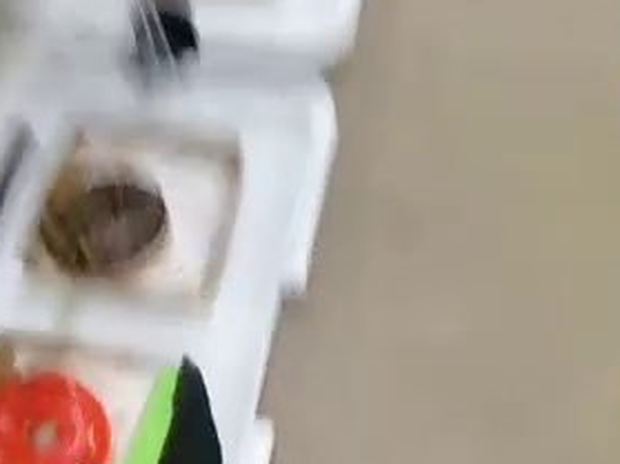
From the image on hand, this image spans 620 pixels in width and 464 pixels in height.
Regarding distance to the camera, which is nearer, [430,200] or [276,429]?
[276,429]

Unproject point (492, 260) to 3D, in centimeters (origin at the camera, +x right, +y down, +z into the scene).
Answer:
(13.1, 2.2, 57.4)

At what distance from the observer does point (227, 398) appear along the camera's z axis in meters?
0.53

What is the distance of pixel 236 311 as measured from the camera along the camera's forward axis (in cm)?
56.0

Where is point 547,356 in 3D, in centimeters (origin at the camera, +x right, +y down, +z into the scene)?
(16.3, 8.9, 53.9)

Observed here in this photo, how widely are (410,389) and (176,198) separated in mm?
220

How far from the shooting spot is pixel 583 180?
60.0 centimetres

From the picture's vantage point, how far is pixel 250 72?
628 millimetres

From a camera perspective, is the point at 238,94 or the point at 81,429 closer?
the point at 81,429

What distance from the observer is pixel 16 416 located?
0.50 m

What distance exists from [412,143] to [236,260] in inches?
6.56

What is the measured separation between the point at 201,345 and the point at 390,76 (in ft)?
0.89

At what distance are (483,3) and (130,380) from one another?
44.1cm

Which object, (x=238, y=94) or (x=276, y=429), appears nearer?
(x=276, y=429)

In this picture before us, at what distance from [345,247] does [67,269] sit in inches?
7.85

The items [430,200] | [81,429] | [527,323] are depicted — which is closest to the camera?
[81,429]

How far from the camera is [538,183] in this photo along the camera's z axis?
601mm

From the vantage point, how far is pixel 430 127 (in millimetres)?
629

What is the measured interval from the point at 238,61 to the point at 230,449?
31.6cm

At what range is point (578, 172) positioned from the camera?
0.60 metres

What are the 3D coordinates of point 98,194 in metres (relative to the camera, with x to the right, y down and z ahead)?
(-0.155, -0.025, 0.578)

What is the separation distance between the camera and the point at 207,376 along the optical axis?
1.771 feet

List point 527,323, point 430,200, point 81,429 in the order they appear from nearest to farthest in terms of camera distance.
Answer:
1. point 81,429
2. point 527,323
3. point 430,200
